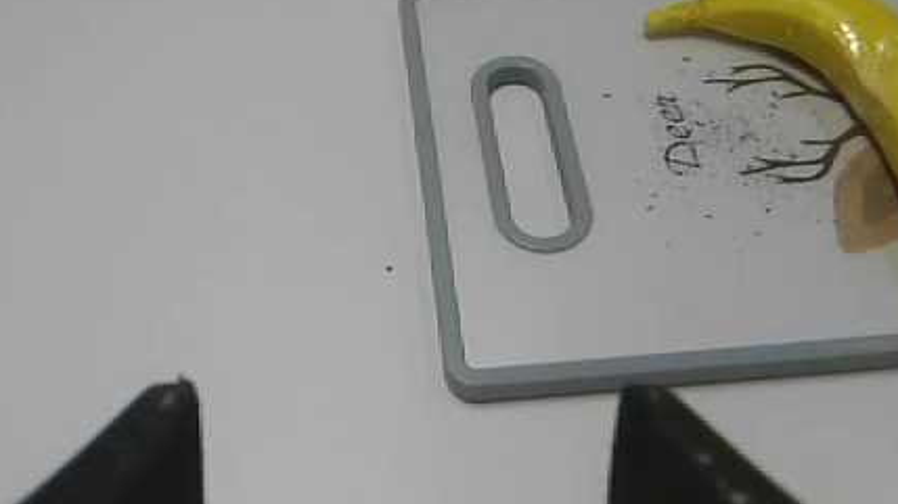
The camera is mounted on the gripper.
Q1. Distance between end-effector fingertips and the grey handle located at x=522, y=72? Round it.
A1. 37 cm.

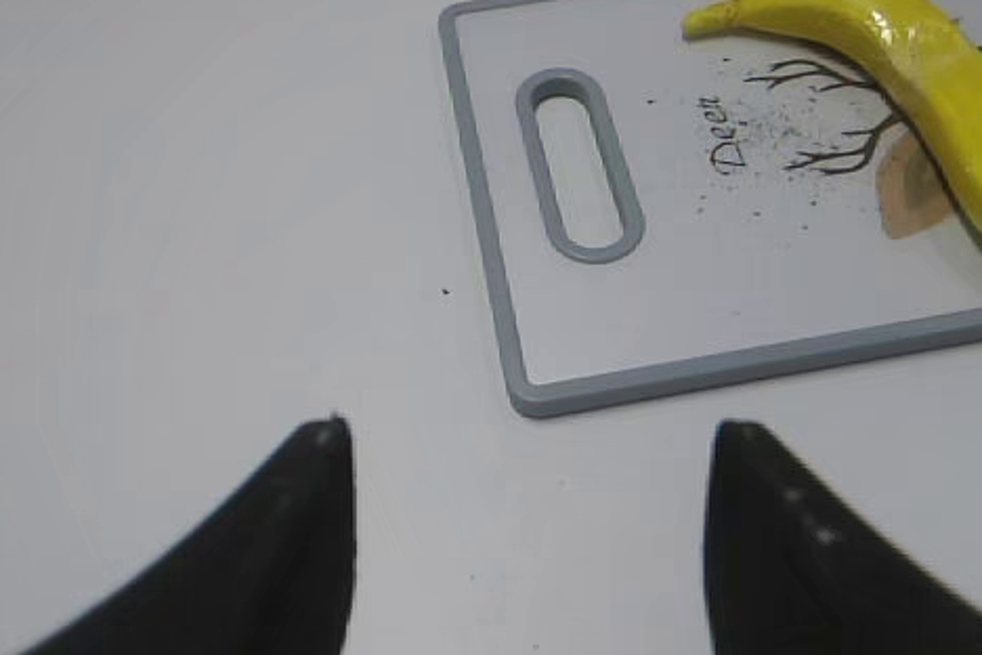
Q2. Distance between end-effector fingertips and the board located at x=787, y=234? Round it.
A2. 31 cm.

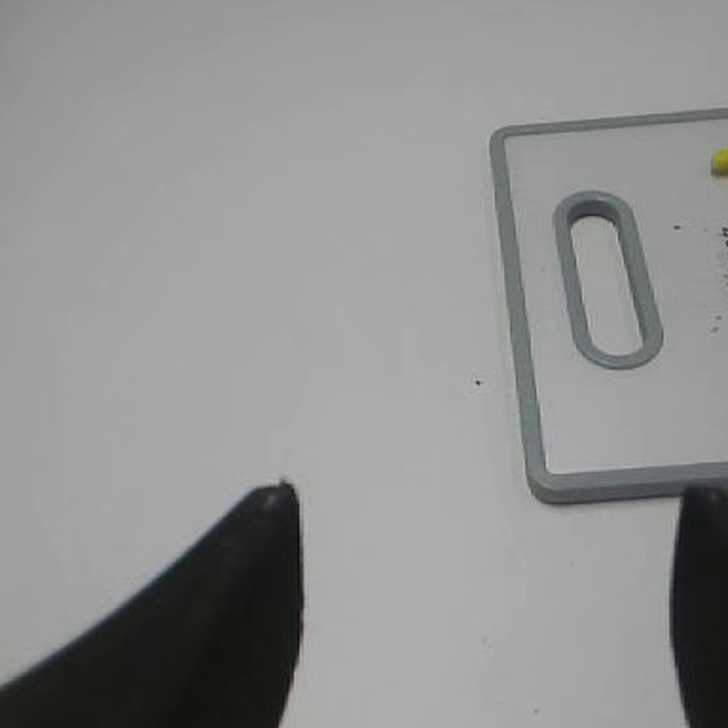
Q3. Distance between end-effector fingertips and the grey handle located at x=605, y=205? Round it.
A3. 37 cm.

